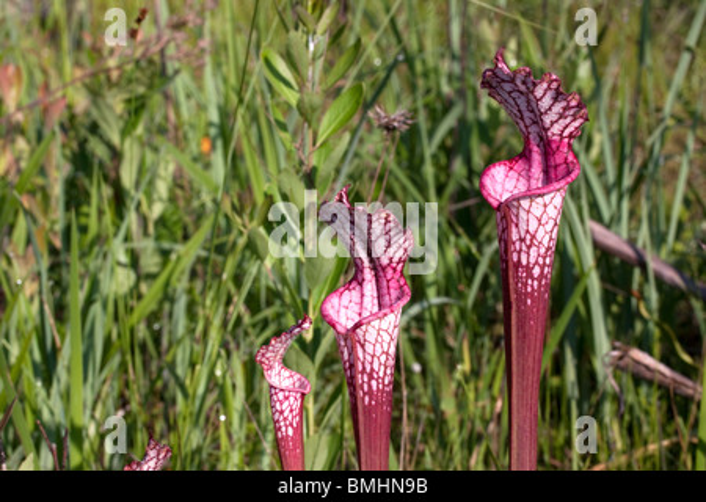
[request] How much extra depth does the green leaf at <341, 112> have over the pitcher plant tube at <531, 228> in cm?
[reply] 19.6 centimetres
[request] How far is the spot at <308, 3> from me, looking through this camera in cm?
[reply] 97.8 centimetres
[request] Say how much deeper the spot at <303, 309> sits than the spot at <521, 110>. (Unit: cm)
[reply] 25.5 centimetres
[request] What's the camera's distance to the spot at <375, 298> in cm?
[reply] 85.6 centimetres
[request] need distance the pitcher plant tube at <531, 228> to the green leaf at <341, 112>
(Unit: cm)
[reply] 25.3 centimetres
